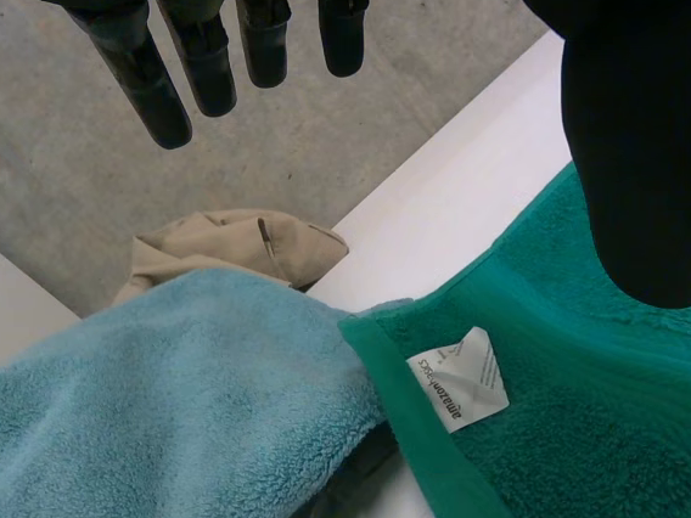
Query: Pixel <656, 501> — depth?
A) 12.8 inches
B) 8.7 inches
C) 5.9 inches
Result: C
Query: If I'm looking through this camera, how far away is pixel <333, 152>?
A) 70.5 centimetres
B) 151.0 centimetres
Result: A
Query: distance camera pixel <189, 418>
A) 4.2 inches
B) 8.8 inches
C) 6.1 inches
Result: B
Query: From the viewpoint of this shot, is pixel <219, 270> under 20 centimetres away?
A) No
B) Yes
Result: A
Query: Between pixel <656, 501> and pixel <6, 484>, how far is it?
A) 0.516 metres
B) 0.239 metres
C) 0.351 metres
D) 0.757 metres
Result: B
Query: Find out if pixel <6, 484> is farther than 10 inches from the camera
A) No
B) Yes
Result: A
